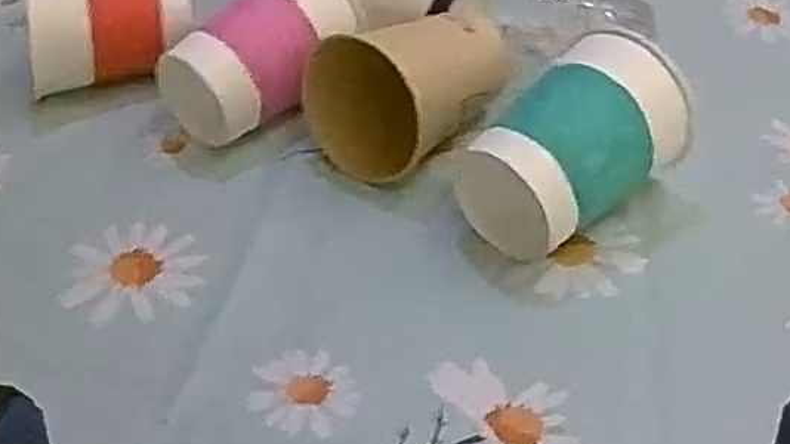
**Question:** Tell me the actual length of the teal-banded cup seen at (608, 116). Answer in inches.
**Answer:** About 4.3 in.

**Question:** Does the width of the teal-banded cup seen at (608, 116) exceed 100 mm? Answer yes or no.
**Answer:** no

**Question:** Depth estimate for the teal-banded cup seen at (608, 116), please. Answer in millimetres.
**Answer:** Somewhere near 362 mm.

